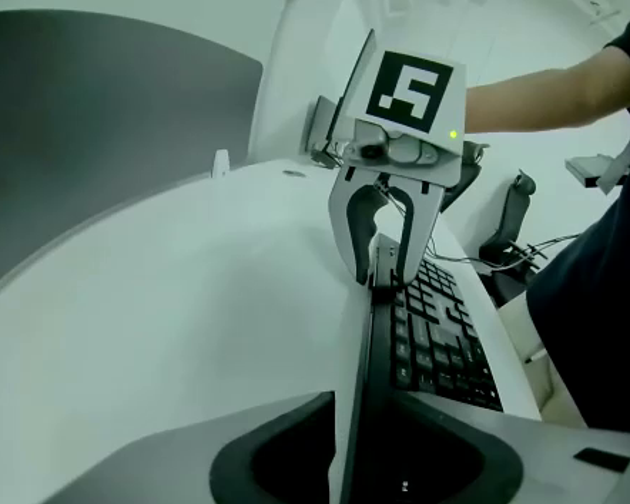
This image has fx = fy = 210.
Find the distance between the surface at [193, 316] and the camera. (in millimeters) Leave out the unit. 171
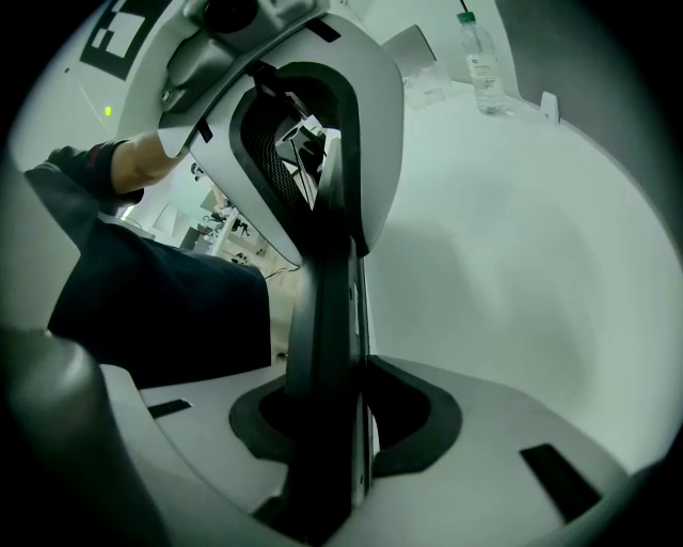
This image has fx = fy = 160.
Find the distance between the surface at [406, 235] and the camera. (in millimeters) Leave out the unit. 225
